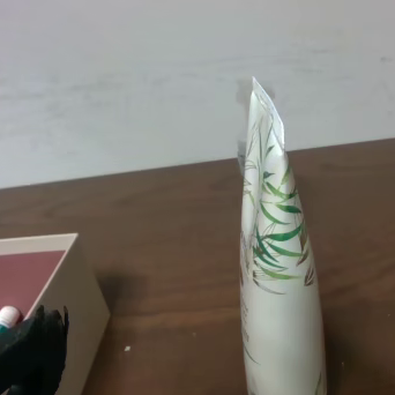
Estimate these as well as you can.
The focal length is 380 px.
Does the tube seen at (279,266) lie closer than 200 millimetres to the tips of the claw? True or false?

true

